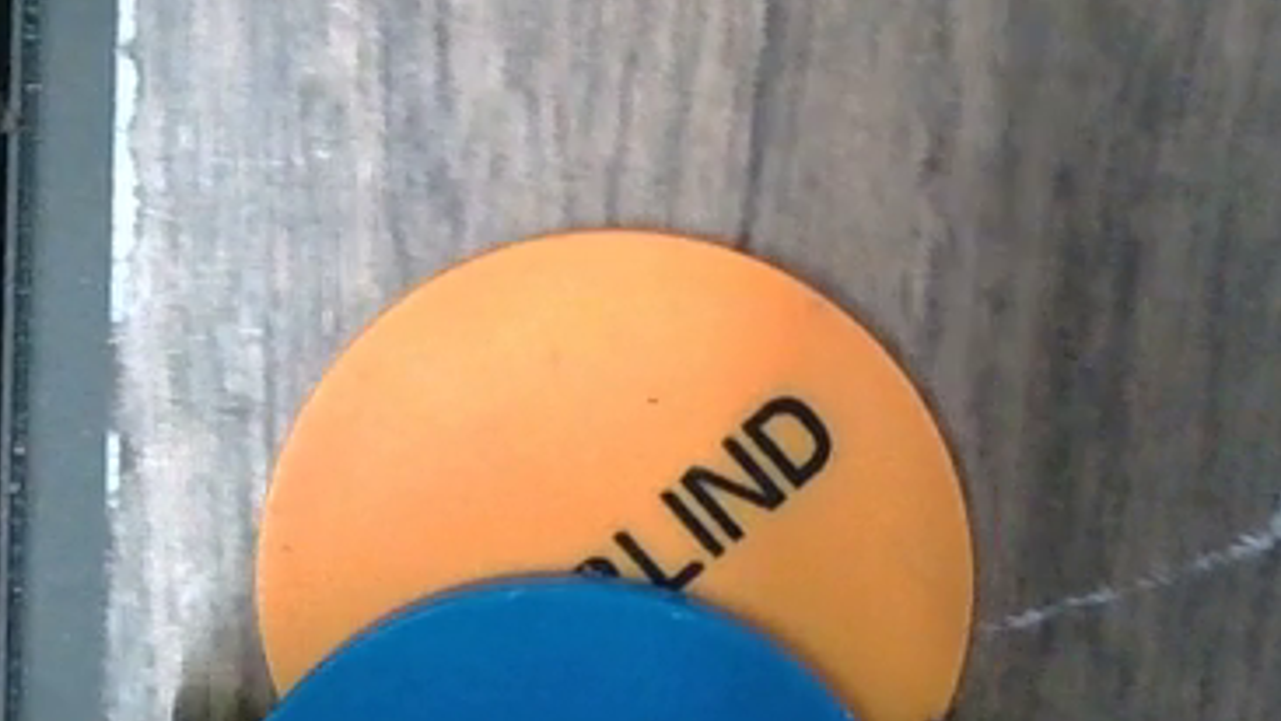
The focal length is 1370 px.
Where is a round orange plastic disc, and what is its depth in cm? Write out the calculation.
Location: (621, 404)
Edge pixels: (291, 436), (967, 528)
Apparent size = √((967 - 291)² + (528 - 436)²) = 682 px
Physical size ≈ 4.6 cm
Depth = focal length × physical size / apparent size = 1370 × 4.6 / 682 = 9.2 cm
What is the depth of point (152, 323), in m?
0.10
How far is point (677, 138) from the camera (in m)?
0.09
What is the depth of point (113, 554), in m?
0.10
